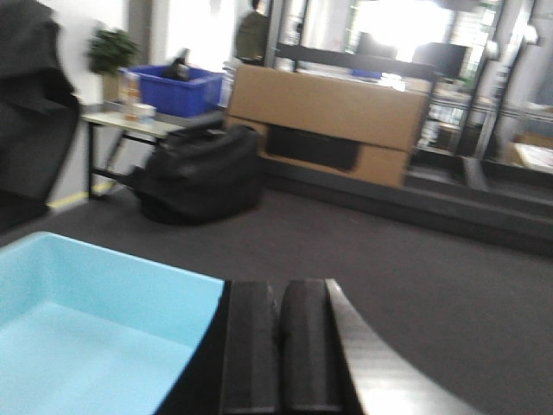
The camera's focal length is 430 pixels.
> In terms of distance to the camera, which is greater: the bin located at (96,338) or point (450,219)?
Point (450,219)
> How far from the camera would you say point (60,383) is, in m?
~0.456 meters
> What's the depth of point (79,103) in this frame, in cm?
~115.8 centimeters
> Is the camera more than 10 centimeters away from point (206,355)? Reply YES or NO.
NO
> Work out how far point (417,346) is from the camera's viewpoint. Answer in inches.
~23.9 inches
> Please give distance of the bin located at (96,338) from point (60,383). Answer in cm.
~7.3 centimeters
